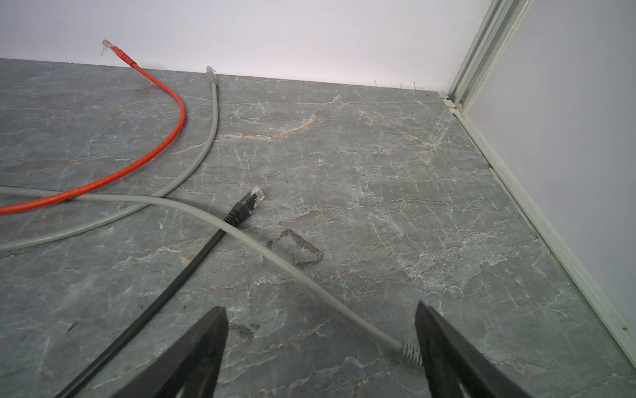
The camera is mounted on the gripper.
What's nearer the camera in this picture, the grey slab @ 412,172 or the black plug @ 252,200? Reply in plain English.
Weighing the grey slab @ 412,172 against the black plug @ 252,200 for camera distance, the nearer is the black plug.
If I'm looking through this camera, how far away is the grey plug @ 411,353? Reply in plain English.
The depth of the grey plug @ 411,353 is 14.6cm.
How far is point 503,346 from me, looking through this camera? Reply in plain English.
The z-distance from the camera to point 503,346 is 15.5cm.
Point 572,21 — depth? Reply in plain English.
The distance from the camera to point 572,21 is 25.9cm.
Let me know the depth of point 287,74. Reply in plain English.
Point 287,74 sits 40.1cm from the camera.
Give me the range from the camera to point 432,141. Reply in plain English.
Point 432,141 sits 29.9cm from the camera.
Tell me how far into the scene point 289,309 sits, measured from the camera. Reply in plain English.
From the lens, point 289,309 is about 15.8cm away.
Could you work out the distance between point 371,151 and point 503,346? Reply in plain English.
The 3D distance between point 371,151 and point 503,346 comes to 20.1cm.
